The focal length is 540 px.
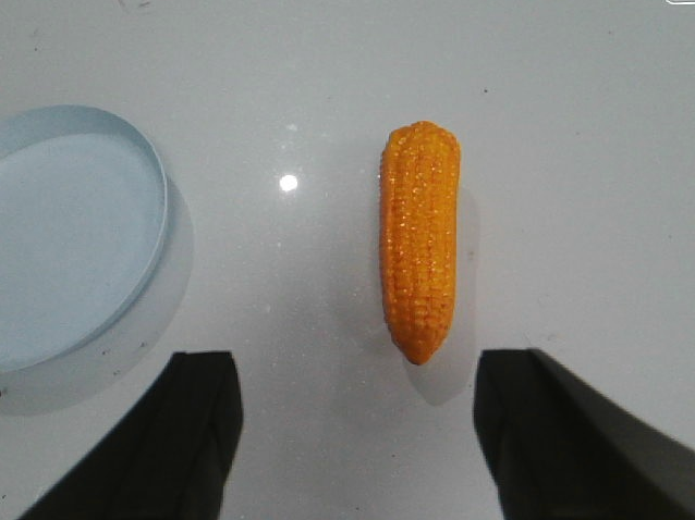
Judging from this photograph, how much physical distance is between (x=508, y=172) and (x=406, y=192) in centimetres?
8.3

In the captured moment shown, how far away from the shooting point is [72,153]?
1.244 feet

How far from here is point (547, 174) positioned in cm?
32.9

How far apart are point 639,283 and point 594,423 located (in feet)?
0.812

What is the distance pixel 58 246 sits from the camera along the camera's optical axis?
35.0 centimetres

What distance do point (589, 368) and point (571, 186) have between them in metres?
0.109

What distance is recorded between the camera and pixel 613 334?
0.946 feet

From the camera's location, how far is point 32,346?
1.067ft

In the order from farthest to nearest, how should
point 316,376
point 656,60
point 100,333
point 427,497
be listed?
point 656,60
point 100,333
point 316,376
point 427,497

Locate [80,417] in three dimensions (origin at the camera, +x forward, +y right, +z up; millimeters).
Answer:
(305, -150, -88)

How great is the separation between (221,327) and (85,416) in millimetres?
88

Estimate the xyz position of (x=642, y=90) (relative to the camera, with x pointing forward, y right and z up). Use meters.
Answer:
(0.344, 0.188, 0.108)

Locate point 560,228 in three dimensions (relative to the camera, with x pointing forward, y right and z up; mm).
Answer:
(314, 124, 18)

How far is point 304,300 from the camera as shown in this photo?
0.316 metres

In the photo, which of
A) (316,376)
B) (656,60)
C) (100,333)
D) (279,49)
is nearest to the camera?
(316,376)

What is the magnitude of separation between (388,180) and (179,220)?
143 mm

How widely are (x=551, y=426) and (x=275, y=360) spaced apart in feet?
0.755

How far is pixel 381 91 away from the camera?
36.8 cm

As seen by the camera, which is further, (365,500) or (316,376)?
(316,376)

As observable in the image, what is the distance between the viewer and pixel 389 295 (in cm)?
26.9

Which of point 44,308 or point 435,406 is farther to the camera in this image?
point 44,308

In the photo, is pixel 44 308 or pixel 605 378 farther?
pixel 44 308

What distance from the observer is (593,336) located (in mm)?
289
